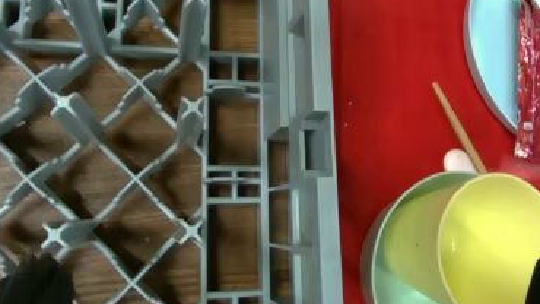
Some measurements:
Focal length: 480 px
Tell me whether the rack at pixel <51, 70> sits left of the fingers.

yes

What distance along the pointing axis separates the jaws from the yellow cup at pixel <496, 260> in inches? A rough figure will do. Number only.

5

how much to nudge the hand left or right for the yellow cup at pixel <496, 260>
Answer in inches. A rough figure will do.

right: 4

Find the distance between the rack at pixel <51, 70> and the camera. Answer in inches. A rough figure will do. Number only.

10

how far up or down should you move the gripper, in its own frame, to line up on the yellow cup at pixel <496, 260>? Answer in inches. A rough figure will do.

down: 4

